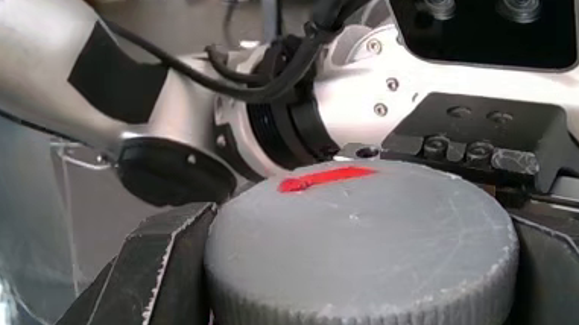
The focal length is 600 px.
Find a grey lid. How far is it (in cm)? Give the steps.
Pixel: (379, 272)
Edges: (205, 267), (515, 267)
Span in the image = 515 - 205 = 310 px
True span: about 4.3 cm
Depth = focal length * true span / span in the image = 600 * 4.3 / 310 = 8.3 cm
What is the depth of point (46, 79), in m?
0.259
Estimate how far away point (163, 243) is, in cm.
7.6
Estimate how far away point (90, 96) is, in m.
0.267
